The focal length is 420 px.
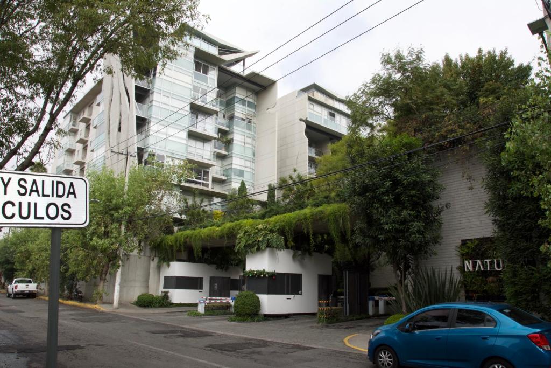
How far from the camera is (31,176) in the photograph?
11.6 feet

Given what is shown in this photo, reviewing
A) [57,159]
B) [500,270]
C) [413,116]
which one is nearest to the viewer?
[500,270]

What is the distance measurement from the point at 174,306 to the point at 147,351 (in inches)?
732

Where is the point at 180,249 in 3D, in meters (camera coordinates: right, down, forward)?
(-6.94, 4.80, 30.42)

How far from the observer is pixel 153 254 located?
31.5 meters

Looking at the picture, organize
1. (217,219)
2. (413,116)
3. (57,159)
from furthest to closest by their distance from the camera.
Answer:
(57,159)
(217,219)
(413,116)

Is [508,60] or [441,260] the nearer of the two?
[441,260]

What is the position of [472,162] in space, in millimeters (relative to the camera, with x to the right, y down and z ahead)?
(7863, -839, 16641)

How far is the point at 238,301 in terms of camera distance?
20828mm

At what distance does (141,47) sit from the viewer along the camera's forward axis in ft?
34.5

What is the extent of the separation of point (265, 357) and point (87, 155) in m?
45.6

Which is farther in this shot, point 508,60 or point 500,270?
point 508,60

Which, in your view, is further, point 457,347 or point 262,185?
point 262,185

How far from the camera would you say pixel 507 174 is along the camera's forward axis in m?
13.0

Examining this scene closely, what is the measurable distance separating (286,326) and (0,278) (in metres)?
58.0

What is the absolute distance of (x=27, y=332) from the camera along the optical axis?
14383 mm

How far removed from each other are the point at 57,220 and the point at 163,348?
9113 millimetres

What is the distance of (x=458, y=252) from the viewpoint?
16.5 meters

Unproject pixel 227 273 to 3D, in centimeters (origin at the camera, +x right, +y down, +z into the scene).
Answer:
(-363, 685, 3173)

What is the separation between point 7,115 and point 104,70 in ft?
8.17

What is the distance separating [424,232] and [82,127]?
49.3 metres

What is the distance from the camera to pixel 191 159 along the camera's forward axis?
42500 mm

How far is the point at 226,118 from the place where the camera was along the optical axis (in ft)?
161
